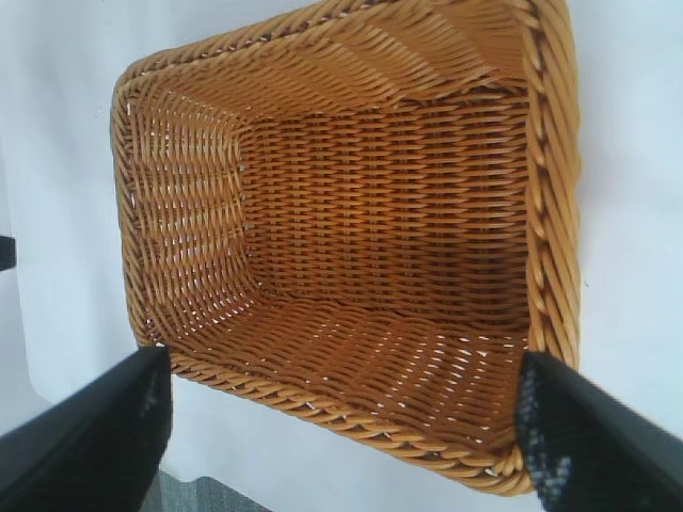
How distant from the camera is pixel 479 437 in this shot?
214mm

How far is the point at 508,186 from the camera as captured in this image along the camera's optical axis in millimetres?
270

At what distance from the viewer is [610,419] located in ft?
0.295

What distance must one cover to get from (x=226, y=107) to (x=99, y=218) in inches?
8.93

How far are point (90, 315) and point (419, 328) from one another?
37.8cm

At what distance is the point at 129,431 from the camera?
0.325 ft

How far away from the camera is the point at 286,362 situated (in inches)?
11.68

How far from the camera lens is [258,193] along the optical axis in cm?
37.6

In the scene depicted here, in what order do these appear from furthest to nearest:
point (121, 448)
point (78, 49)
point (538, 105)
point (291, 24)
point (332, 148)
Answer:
1. point (78, 49)
2. point (332, 148)
3. point (291, 24)
4. point (538, 105)
5. point (121, 448)

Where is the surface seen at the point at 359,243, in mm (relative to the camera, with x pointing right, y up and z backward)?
(8, 0, -329)

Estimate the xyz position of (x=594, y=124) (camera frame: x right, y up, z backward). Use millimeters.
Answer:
(111, 53, -245)

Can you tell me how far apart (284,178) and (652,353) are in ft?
0.755

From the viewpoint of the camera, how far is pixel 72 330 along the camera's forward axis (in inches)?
22.47

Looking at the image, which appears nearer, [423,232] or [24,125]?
[423,232]

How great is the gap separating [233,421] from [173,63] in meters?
0.265

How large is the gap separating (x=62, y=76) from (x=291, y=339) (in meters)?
0.385

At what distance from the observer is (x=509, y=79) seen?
0.261 metres

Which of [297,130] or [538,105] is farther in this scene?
[297,130]

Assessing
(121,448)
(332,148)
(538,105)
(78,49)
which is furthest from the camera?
(78,49)

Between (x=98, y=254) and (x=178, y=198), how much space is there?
0.208 metres

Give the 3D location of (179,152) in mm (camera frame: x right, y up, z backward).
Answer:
(-107, 60, -356)

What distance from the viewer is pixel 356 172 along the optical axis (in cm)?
32.6
